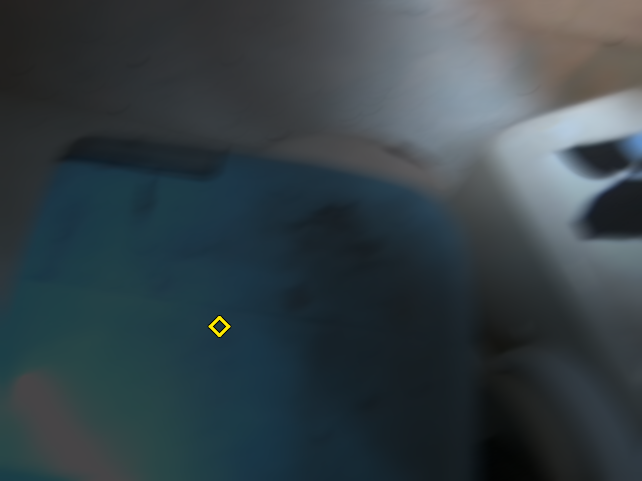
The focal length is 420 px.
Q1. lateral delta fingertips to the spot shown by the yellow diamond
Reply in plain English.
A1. The side-to-side move that centers the gripper on the spot shown by the yellow diamond is 1.0 centimetres left.

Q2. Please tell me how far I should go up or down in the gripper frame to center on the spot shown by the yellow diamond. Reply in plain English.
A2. Viewed through the wrist-mounted camera, the spot shown by the yellow diamond is displaced vertically from the gripper's boresight by 4.2 centimetres up.

